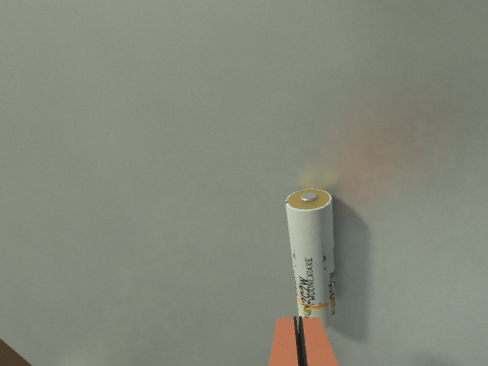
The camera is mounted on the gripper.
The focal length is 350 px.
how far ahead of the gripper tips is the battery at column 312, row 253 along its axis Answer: Along where the gripper points, the separation between its tips and the battery at column 312, row 253 is 2.5 cm.
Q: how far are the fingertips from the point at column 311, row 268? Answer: The separation between the fingertips and the point at column 311, row 268 measures 2.7 cm.
